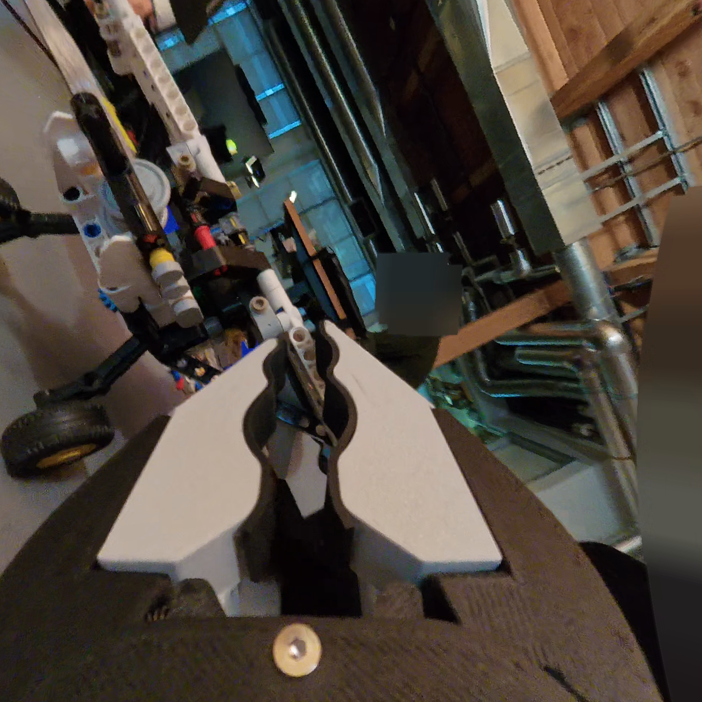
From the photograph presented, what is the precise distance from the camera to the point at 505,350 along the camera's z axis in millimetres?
4260

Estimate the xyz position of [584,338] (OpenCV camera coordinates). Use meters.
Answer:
(1.432, -0.056, 2.755)

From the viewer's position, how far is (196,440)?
0.083 meters

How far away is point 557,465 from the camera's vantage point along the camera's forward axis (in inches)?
143.33

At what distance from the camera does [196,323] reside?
0.128 meters

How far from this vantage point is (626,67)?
2.694 metres

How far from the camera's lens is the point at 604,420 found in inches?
115.63

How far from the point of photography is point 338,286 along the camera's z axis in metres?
1.860

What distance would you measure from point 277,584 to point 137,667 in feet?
0.976

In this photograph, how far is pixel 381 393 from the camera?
10.4 cm

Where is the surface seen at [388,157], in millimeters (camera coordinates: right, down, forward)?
(378, -2243, 4995)

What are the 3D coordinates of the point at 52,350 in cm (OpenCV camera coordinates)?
(-13.6, 0.0, 16.5)

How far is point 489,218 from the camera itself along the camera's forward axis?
438.0cm

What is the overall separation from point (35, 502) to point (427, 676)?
0.430 ft
